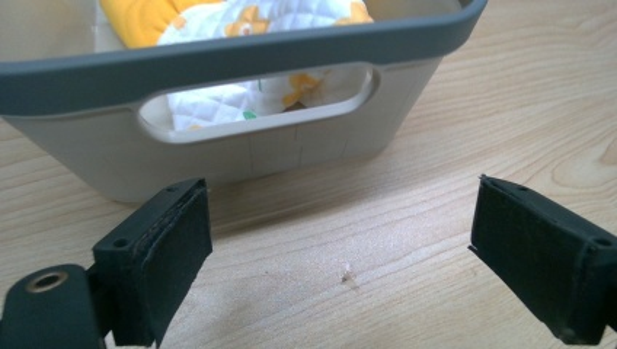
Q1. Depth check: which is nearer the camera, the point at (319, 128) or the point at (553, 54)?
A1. The point at (319, 128).

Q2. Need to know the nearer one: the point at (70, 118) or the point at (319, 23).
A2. The point at (70, 118).

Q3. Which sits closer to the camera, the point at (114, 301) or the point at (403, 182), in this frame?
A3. The point at (114, 301).

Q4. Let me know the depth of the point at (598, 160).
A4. ~20.0 centimetres.

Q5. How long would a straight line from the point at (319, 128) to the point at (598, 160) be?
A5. ~19.1 centimetres.

